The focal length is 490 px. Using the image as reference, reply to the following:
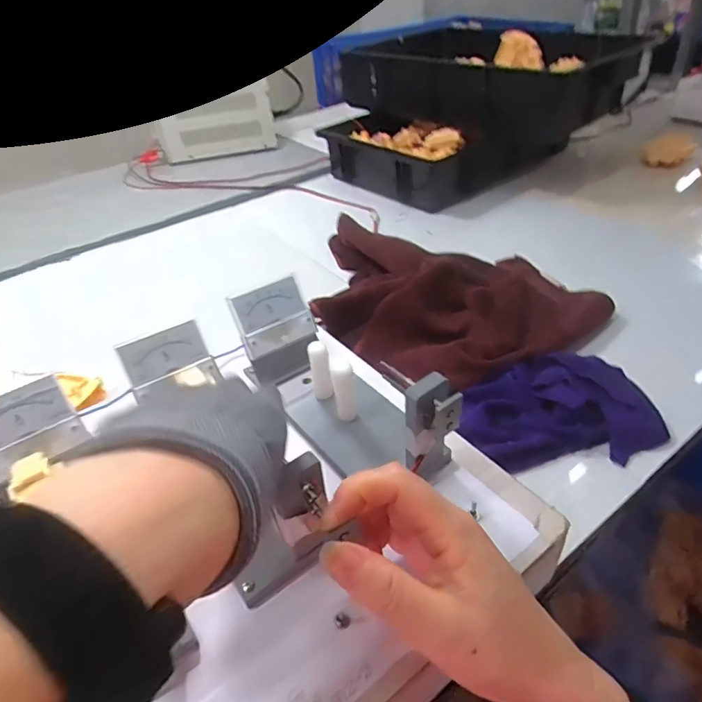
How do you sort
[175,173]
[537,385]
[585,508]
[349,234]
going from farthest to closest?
1. [175,173]
2. [349,234]
3. [537,385]
4. [585,508]

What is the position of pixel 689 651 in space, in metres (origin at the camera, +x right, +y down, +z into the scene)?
(0.517, 0.458, 0.752)

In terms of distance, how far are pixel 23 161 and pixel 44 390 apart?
4.604 ft

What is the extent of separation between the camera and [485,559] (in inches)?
9.04

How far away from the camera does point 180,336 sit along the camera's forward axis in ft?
1.250

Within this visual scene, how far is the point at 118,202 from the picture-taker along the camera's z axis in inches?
38.11

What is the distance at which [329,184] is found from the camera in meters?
0.961

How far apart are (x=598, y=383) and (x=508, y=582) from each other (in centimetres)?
29.2

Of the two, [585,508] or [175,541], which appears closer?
[175,541]

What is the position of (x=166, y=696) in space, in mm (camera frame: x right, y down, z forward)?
(-94, 176, 251)

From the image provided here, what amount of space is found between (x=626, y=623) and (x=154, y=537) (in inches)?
35.66

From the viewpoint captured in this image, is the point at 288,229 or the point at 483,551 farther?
the point at 288,229

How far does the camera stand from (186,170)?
1.116 meters

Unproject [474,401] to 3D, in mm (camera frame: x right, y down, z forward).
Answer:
(117, 48, 466)

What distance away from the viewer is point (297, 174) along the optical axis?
3.521ft

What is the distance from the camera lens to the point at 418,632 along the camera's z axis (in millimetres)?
211

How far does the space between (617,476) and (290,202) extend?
69.8 centimetres

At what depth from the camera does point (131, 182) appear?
3.423 feet

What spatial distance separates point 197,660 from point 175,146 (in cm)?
108.5

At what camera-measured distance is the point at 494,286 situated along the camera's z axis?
586mm

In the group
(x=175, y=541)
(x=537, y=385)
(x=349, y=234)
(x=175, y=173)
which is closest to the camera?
(x=175, y=541)

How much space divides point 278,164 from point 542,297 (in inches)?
31.53

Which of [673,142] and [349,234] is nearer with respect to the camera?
[349,234]
